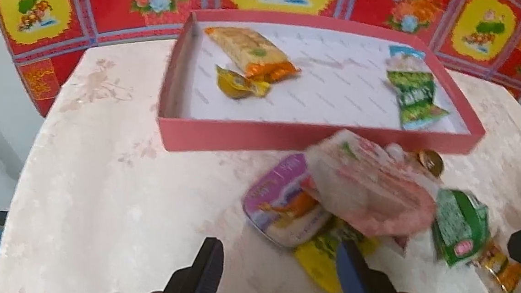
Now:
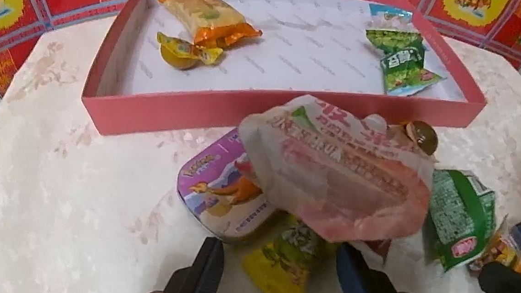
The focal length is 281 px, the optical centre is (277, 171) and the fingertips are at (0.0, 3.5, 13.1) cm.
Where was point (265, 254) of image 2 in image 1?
[316, 245]
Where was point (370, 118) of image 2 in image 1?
[391, 147]
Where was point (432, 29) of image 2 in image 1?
[441, 67]
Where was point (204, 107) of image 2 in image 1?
[260, 134]
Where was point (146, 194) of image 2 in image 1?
[212, 203]
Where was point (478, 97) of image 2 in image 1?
[479, 129]
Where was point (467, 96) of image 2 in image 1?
[469, 128]
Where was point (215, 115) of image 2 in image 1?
[268, 141]
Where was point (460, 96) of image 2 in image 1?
[464, 128]
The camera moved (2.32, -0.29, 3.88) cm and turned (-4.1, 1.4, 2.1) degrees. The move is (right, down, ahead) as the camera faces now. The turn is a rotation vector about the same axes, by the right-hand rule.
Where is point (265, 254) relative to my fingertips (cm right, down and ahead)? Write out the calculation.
Same point in image 1: (316, 245)
Lens distortion: small
Corrected for the turn = (316, 245) rotated by (4.1, -1.4, -2.1) degrees = (311, 222)
Parallax in x = 311 - 265 = 46 px
Pixels from centre = 311 - 277 = 34 px
Depth = (focal length * move right - pixels from centre * move ahead) / parallax = (281 * 2.32 - 34 * 3.88) / 46 = (651.92 - 131.92) / 46 = 520 / 46 = 11.3 cm
Right of the camera ≈ -0.5 cm
Down from the camera ≈ 3.5 cm
From the fingertips = (right, down, depth) - fingertips = (-0.5, 3.5, 11.3) - (0.0, 3.5, 13.1) = (-0.5, 0.0, -1.8) cm
Between the fingers? yes
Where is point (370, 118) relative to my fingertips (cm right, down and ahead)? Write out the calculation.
Same point in image 1: (391, 147)
Lens distortion: too large to triangulate
Estimated depth ≈ 15.6 cm
Right of the camera ≈ 5.4 cm
Down from the camera ≈ -3.1 cm
From the fingertips = (right, down, depth) - fingertips = (5.4, -3.1, 15.6) - (0.0, 3.5, 13.1) = (5.4, -6.6, 2.5) cm
Between the fingers? no
